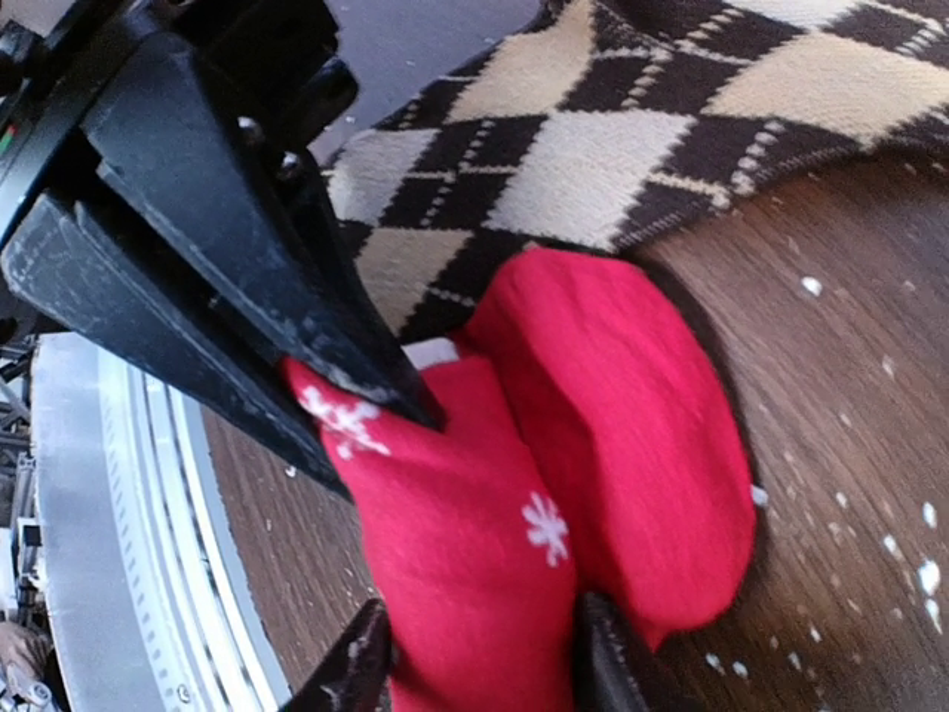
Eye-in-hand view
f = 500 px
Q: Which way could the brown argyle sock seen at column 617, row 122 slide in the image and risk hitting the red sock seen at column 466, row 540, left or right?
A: left
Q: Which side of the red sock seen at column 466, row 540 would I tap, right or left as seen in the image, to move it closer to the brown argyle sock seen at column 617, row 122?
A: left
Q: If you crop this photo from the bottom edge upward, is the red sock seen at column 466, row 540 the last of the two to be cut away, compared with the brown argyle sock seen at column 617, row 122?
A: no
